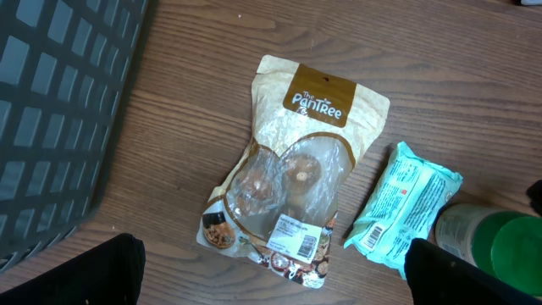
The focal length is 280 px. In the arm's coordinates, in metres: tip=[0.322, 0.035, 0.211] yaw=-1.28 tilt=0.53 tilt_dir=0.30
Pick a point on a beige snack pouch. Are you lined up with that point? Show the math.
Beige snack pouch: pixel (268, 221)
Where the gripper would land: (271, 200)
Error right in the picture ≈ -0.003 m
Error up in the picture ≈ -0.021 m
Picture right, in the arm's axes = (cos(yaw), sin(yaw)) = (cos(-1.28), sin(-1.28)) = (0.287, -0.958)
Picture up, in the arm's axes = (-sin(yaw), cos(yaw)) = (0.958, 0.287)
Move = error right × picture right + error up × picture up = -0.003 × (0.287, -0.958) + (-0.021) × (0.958, 0.287) = (-0.021, -0.003) m
New position = tip + move = (0.322, 0.035) + (-0.021, -0.003) = (0.301, 0.032) m
Length of the move = √((-0.021)² + (-0.003)²) = 0.021 m
Lined up (within 0.02 m)? 0.021 ≥ 0.02, so no
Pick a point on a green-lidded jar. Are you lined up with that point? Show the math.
Green-lidded jar: pixel (492, 236)
Where the gripper would land: (271, 200)
Error right in the picture ≈ 0.184 m
Error up in the picture ≈ -0.024 m
Picture right, in the arm's axes = (cos(yaw), sin(yaw)) = (cos(-1.28), sin(-1.28)) = (0.287, -0.958)
Picture up, in the arm's axes = (-sin(yaw), cos(yaw)) = (0.958, 0.287)
Move = error right × picture right + error up × picture up = 0.184 × (0.287, -0.958) + (-0.024) × (0.958, 0.287) = (0.030, -0.183) m
New position = tip + move = (0.322, 0.035) + (0.030, -0.183) = (0.352, -0.148) m
Length of the move = √(0.030² + (-0.183)²) = 0.185 m
Lined up (within 0.02 m)? 0.185 ≥ 0.02, so no
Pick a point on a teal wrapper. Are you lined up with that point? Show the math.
Teal wrapper: pixel (418, 185)
Where the gripper would land: (271, 200)
Error right in the picture ≈ 0.151 m
Error up in the picture ≈ 0.017 m
Picture right, in the arm's axes = (cos(yaw), sin(yaw)) = (cos(-1.28), sin(-1.28)) = (0.287, -0.958)
Picture up, in the arm's axes = (-sin(yaw), cos(yaw)) = (0.958, 0.287)
Move = error right × picture right + error up × picture up = 0.151 × (0.287, -0.958) + 0.017 × (0.958, 0.287) = (0.060, -0.140) m
New position = tip + move = (0.322, 0.035) + (0.060, -0.140) = (0.382, -0.105) m
Length of the move = √(0.060² + (-0.140)²) = 0.152 m
Lined up (within 0.02 m)? 0.152 ≥ 0.02, so no
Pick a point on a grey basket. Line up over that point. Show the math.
Grey basket: pixel (69, 38)
Where the gripper would land: (271, 200)
Error right in the picture ≈ -0.141 m
Error up in the picture ≈ 0.118 m
Picture right, in the arm's axes = (cos(yaw), sin(yaw)) = (cos(-1.28), sin(-1.28)) = (0.287, -0.958)
Picture up, in the arm's axes = (-sin(yaw), cos(yaw)) = (0.958, 0.287)
Move = error right × picture right + error up × picture up = -0.141 × (0.287, -0.958) + 0.118 × (0.958, 0.287) = (0.073, 0.169) m
New position = tip + move = (0.322, 0.035) + (0.073, 0.169) = (0.395, 0.204) m
Length of the move = √(0.073² + 0.169²) = 0.184 m
Already lined up (within 0.02 m)? 0.184 ≥ 0.02, so no
